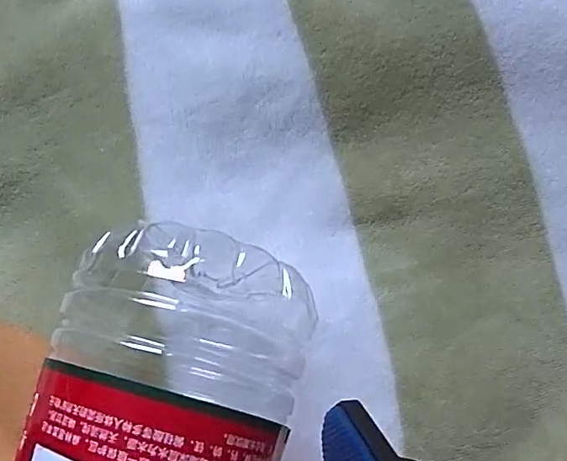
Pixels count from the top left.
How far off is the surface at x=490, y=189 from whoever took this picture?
18cm.

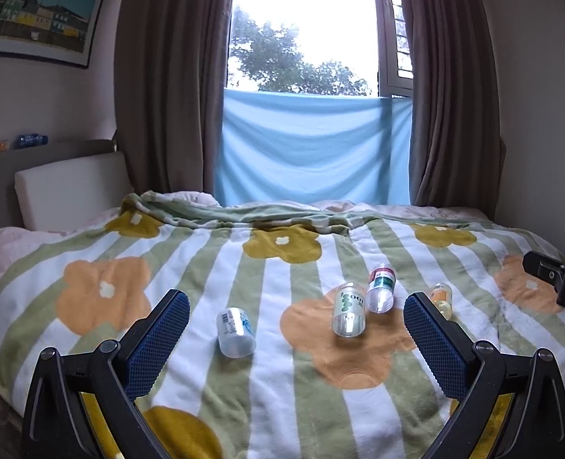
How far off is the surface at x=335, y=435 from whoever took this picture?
25cm.

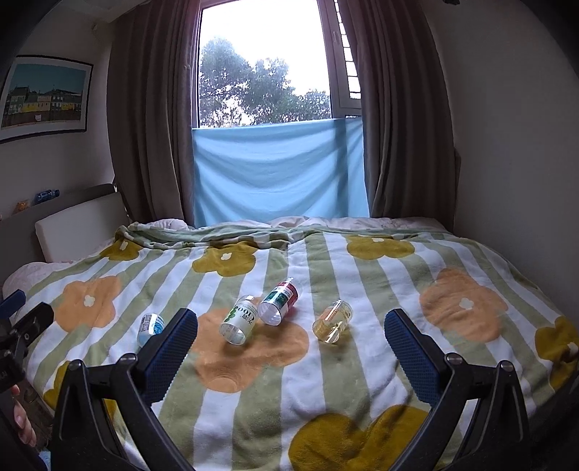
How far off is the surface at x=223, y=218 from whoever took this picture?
136cm.

